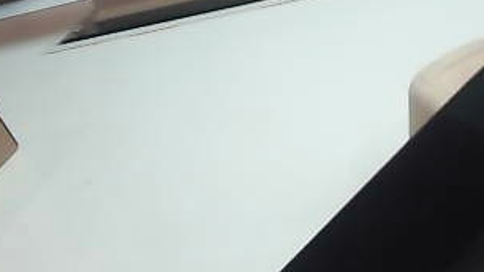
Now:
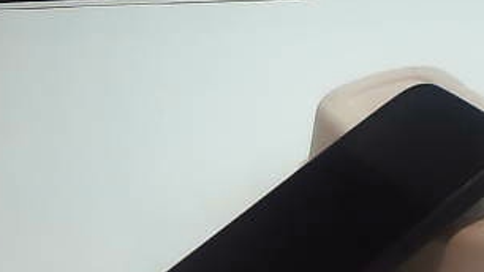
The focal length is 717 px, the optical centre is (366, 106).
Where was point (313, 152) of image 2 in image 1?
[411, 133]
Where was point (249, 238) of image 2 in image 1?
[355, 227]
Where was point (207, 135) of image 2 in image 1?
[312, 130]
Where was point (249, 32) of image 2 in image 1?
[341, 22]
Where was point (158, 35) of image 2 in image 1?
[257, 40]
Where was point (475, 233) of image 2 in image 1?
out of view
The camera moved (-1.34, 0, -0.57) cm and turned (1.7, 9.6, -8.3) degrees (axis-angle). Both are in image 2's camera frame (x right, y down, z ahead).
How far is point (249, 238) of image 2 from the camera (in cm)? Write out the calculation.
Match in image 1: (355, 227)
Lens distortion: small
With the camera's turn undone = (355, 227) rotated by (-1.7, -9.6, 8.3) degrees = (214, 240)
Disparity in x = 214 − 249 = -35 px
Pixels from centre = 214 − 366 = -152 px
Depth = (focal length × move right − pixels from centre × move ahead) / disparity = (717 × (-1.34) − (-152) × (-0.57)) / (-35) = (-960.78 − 86.64) / (-35) = -1047.42 / (-35) = 29.9 cm
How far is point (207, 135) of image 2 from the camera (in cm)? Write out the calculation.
Match in image 1: (312, 130)
Lens distortion: small
With the camera's turn undone = (312, 130) rotated by (-1.7, -9.6, 8.3) degrees = (184, 135)
Disparity in x = 184 − 207 = -23 px
Pixels from centre = 184 − 366 = -182 px
Depth = (focal length × move right − pixels from centre × move ahead) / disparity = (717 × (-1.34) − (-182) × (-0.57)) / (-23) = (-960.78 − 103.74) / (-23) = -1064.52 / (-23) = 46.3 cm
